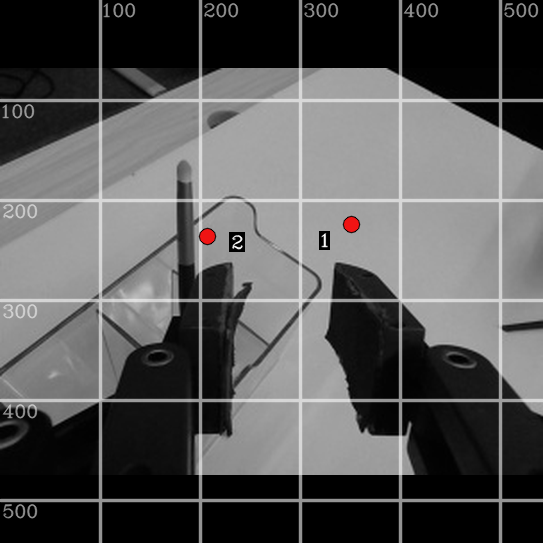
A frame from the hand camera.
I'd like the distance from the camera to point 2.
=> Approximately 188 millimeters.
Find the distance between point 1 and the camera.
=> Maybe 344 millimeters.
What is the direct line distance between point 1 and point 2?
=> My estimate is 187 millimeters.
